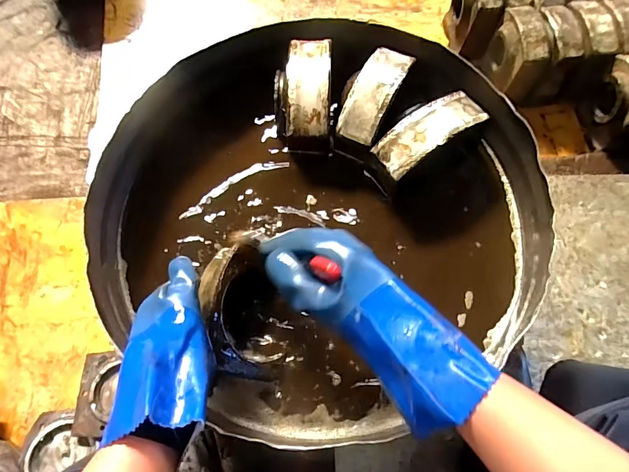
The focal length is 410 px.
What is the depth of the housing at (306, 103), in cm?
61.1
